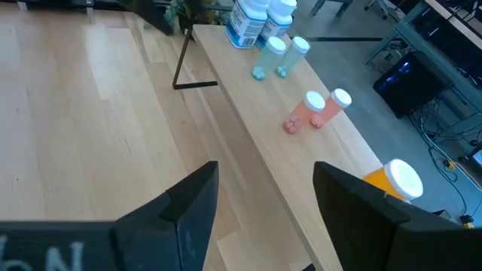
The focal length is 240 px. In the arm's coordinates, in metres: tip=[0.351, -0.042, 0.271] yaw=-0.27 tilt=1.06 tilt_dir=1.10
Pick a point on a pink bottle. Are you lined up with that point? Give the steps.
Pink bottle: at (310, 105)
Going straight down, the gripper lands at: (173, 269)
Error right in the image: about 0.104 m
Error up in the image: about 0.147 m
Image right, in the arm's axes = (cos(yaw), sin(yaw)) = (cos(-0.27), sin(-0.27)) = (0.964, -0.267)
Image up, in the arm's axes = (-sin(yaw), cos(yaw)) = (0.267, 0.964)
Move = error right * image right + error up * image up = 0.104 * (0.964, -0.267) + 0.147 * (0.267, 0.964) = (0.140, 0.114) m
Goal = tip + move = (0.351, -0.042) + (0.140, 0.114) = (0.491, 0.072) m
Length of the move = sqrt(0.140^2 + 0.114^2) = 0.181 m
Lined up (within 0.02 m)? 0.181 >= 0.02, so no
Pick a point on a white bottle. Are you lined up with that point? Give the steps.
White bottle: at (248, 16)
Going straight down, the gripper lands at: (173, 269)
Error right in the image: about 0.025 m
Error up in the image: about 0.290 m
Image right, in the arm's axes = (cos(yaw), sin(yaw)) = (cos(-0.27), sin(-0.27)) = (0.964, -0.267)
Image up, in the arm's axes = (-sin(yaw), cos(yaw)) = (0.267, 0.964)
Move = error right * image right + error up * image up = 0.025 * (0.964, -0.267) + 0.290 * (0.267, 0.964) = (0.102, 0.273) m
Goal = tip + move = (0.351, -0.042) + (0.102, 0.273) = (0.453, 0.231) m
Length of the move = sqrt(0.102^2 + 0.273^2) = 0.291 m
Lined up (within 0.02 m)? 0.291 >= 0.02, so no
